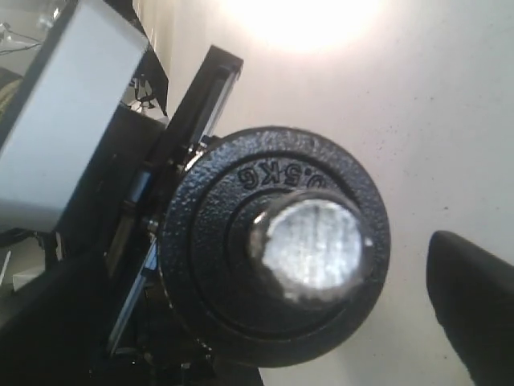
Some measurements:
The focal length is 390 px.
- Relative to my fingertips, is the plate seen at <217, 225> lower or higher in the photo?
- higher
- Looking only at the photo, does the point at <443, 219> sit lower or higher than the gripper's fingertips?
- higher
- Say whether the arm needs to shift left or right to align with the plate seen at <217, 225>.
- left
